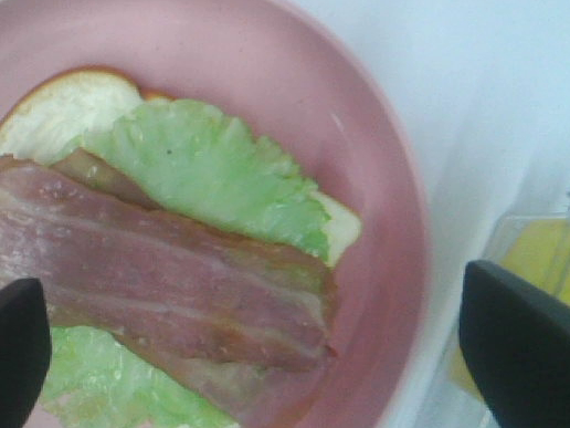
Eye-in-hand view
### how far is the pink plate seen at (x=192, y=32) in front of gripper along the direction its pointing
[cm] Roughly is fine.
12 cm

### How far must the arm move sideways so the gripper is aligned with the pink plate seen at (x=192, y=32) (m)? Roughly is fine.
0.02 m to the left

